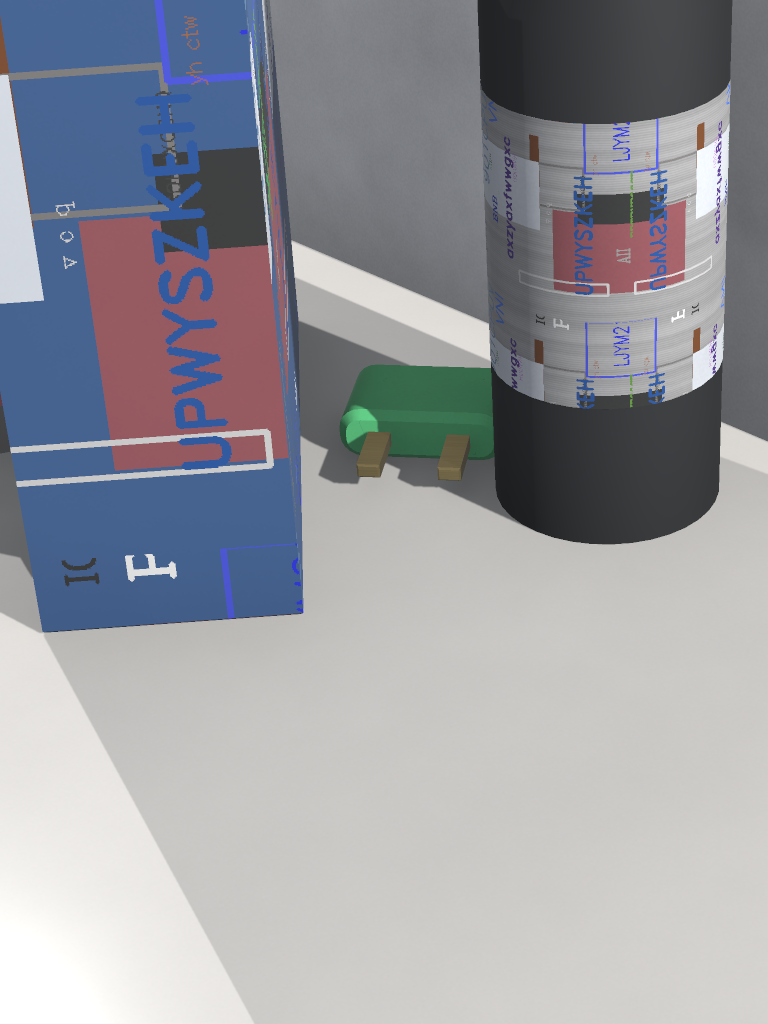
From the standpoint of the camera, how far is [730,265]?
0.575 meters

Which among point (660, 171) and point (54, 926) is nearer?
point (54, 926)

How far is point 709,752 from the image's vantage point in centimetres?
47.7

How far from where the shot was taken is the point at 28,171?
46.7 centimetres

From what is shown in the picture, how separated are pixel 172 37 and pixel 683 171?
127 millimetres

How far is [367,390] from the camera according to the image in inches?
23.55

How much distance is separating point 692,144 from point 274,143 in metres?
0.123

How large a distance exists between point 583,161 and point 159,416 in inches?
4.54

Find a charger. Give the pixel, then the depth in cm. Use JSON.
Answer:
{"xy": [419, 417], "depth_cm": 58.6}

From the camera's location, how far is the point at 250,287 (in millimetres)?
484

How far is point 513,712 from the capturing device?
19.44 inches

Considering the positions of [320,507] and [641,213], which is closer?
[641,213]

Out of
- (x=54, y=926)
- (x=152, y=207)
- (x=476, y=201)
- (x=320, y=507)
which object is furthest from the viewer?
(x=476, y=201)

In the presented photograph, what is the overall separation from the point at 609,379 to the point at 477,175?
133mm

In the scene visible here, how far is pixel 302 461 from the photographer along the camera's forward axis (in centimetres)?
59.7

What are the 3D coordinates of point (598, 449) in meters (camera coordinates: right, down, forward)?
(0.054, -0.016, 0.537)

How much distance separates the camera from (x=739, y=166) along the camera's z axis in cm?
55.8

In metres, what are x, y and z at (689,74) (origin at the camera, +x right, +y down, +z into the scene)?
(0.070, -0.100, 0.490)
